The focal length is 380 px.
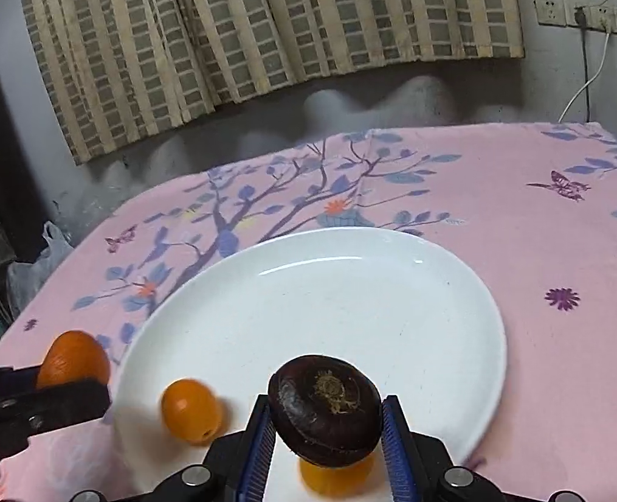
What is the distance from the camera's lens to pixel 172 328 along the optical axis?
0.931 ft

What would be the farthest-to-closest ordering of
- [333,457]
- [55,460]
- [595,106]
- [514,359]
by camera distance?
1. [595,106]
2. [55,460]
3. [514,359]
4. [333,457]

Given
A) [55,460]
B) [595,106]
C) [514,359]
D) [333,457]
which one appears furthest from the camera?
[595,106]

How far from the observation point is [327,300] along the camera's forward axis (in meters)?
0.282

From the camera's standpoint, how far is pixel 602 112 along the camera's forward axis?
75.8 centimetres

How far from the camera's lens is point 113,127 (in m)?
1.039

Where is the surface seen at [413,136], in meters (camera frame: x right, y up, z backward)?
(0.158, 0.181, -0.547)

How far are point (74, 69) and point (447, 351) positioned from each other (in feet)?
4.257

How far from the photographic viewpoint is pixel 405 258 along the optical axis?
0.280 metres

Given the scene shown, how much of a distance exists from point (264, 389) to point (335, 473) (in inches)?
3.76

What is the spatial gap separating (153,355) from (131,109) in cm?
105.8

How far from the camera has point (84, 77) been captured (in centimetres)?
92.9

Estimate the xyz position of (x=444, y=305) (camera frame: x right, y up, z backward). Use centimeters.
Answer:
(9.1, -3.5, -23.7)

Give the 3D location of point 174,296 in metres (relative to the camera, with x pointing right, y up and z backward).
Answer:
(-0.112, -0.035, -0.299)

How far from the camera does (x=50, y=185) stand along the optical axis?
1336 millimetres

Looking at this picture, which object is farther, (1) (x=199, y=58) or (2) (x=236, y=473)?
(1) (x=199, y=58)

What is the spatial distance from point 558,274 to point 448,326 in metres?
0.106

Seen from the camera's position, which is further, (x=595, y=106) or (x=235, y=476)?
(x=595, y=106)

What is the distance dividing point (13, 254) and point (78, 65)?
2.876 feet

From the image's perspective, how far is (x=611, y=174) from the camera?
1.083 ft

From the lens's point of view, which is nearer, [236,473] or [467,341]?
[236,473]

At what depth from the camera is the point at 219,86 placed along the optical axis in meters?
0.902

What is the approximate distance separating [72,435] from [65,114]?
1.228 meters
